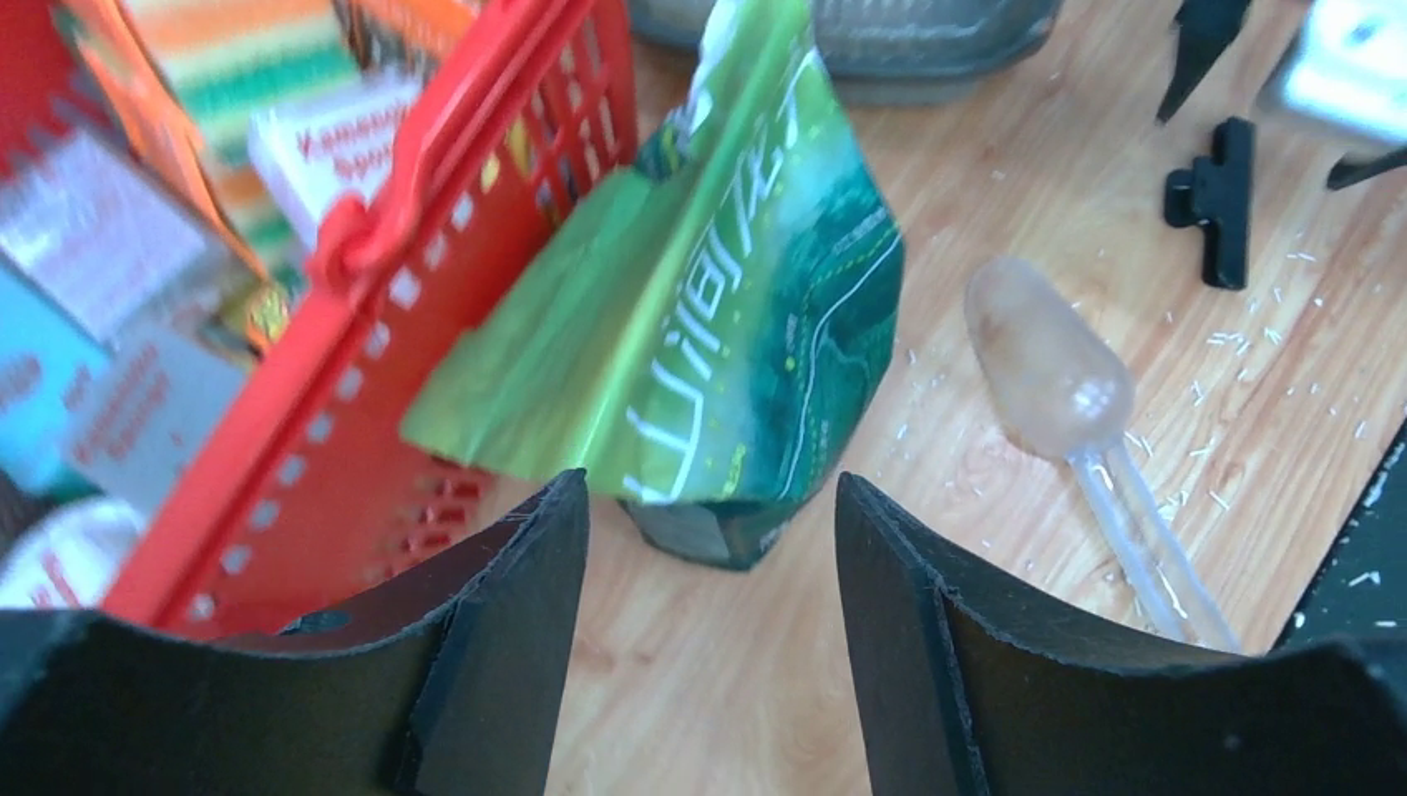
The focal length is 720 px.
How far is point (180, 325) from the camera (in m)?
0.306
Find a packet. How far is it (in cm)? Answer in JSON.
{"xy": [671, 365], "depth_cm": 23.0}
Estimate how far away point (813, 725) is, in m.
0.371
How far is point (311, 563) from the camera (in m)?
0.257
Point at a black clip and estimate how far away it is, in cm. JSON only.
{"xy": [1208, 189], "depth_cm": 39.2}
